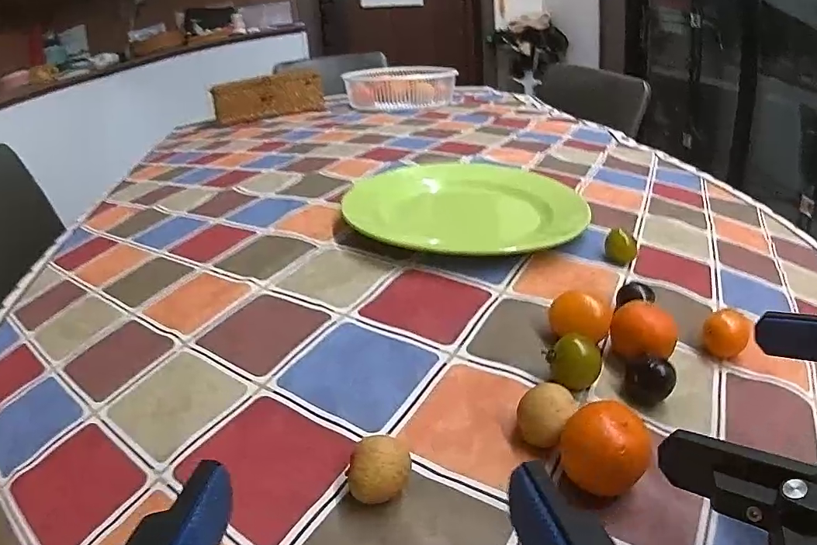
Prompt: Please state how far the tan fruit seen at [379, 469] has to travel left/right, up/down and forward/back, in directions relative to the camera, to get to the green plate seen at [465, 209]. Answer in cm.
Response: 8.3 centimetres to the right, then 17.1 centimetres up, then 24.0 centimetres forward.

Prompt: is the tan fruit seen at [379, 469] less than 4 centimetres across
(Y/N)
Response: Y.

